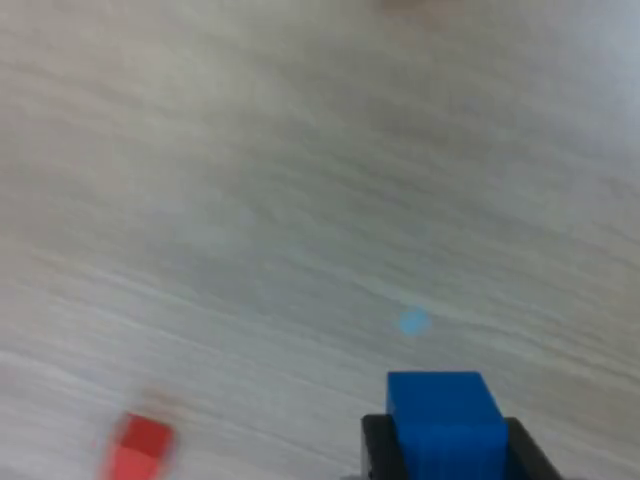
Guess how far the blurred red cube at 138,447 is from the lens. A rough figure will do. Approx. 304 millimetres
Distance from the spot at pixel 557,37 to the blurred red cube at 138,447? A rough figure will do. Approx. 265 millimetres
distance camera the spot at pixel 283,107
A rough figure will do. Approx. 259 millimetres
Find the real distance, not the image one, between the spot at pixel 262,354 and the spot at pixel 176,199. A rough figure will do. Approx. 88 millimetres
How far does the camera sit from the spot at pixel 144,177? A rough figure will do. Approx. 274 millimetres
